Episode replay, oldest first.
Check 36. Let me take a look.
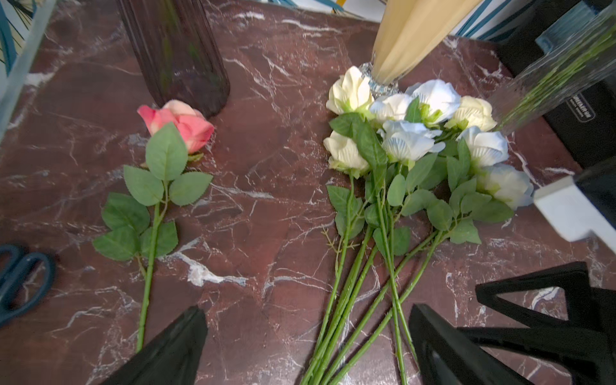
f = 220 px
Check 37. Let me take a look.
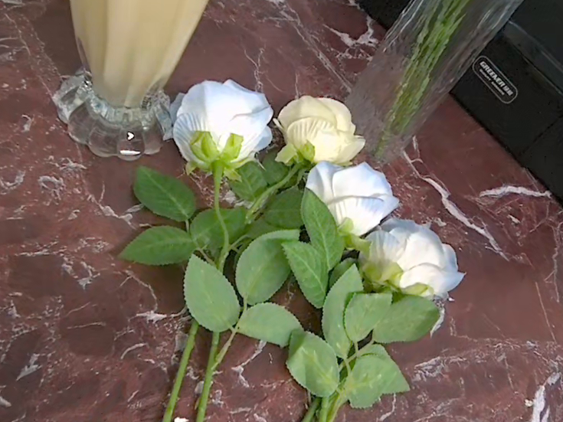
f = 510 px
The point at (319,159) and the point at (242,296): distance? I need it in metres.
0.138 metres
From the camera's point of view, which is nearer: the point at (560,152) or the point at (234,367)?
the point at (234,367)
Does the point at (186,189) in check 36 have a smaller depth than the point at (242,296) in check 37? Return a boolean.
true
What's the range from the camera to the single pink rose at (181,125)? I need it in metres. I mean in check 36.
0.248 metres
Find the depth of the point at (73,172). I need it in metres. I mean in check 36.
0.255 metres
